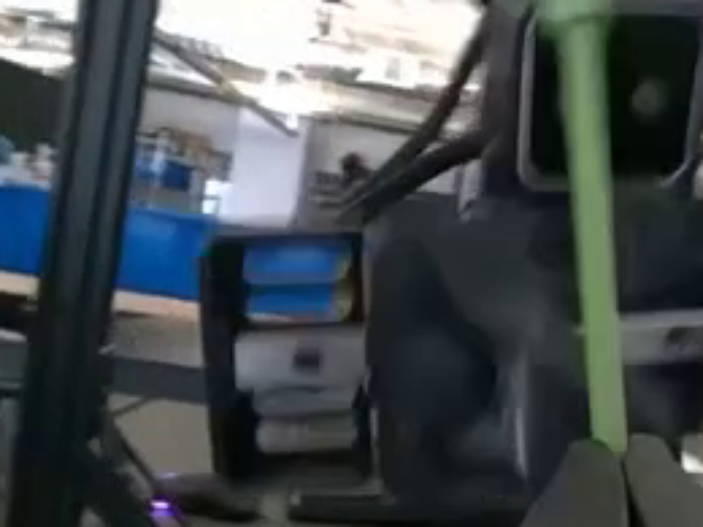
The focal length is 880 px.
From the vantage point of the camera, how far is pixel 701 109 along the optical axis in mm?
194

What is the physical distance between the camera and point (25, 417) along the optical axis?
0.571 meters

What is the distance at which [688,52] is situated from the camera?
190mm

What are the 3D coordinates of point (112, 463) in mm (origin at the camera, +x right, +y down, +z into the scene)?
(-146, 126, 578)

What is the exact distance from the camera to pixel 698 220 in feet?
0.624

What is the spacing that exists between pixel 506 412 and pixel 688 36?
3.71 inches

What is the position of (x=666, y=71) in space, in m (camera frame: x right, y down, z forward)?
(0.071, -0.044, 0.191)

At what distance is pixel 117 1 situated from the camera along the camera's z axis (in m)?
0.555

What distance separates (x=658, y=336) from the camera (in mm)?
183

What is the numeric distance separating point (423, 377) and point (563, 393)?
0.030m

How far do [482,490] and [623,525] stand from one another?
0.310ft

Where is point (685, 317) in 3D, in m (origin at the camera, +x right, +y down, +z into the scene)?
(0.074, 0.012, 0.184)

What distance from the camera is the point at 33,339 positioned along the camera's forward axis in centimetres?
57.2

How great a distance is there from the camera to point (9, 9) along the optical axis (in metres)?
3.858

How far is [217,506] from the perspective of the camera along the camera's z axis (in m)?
0.992
